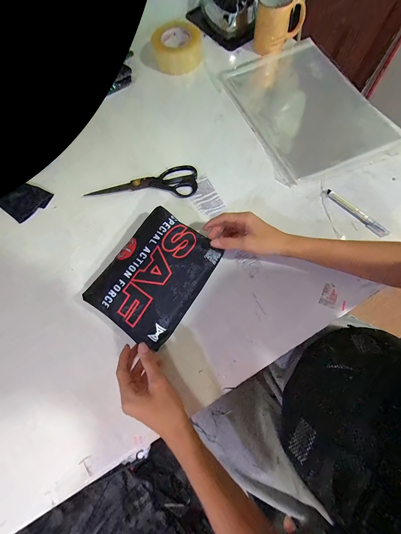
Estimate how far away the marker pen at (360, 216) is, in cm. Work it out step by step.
Edge pixels: (326, 190), (386, 236)
Actual size across the line of sight ≈ 15.0 cm
Apparent size = √((386 − 326)² + (236 − 190)²) = 76 px
Focal length ≈ 230 px
Distance from the camera = focal length × actual size ÷ apparent size = 230 × 15.0 ÷ 76 = 45.4 cm
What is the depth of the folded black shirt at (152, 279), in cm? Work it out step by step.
Edge pixels: (196, 230), (118, 327)
Actual size across the line of sight ≈ 21.2 cm
Apparent size = √((196 − 118)² + (327 − 230)²) = 124 px
Distance from the camera = focal length × actual size ÷ apparent size = 230 × 21.2 ÷ 124 = 39.3 cm
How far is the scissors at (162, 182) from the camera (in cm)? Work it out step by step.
Edge pixels: (83, 195), (194, 194)
Actual size across the line of sight ≈ 24.5 cm
Apparent size = √((194 − 83)² + (195 − 194)²) = 111 px
Distance from the camera = focal length × actual size ÷ apparent size = 230 × 24.5 ÷ 111 = 50.8 cm
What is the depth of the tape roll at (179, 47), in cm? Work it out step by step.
Edge pixels: (176, 19), (176, 75)
Actual size across the line of sight ≈ 14.6 cm
Apparent size = 75 − 19 = 56 px
Distance from the camera = focal length × actual size ÷ apparent size = 230 × 14.6 ÷ 56 = 60.0 cm
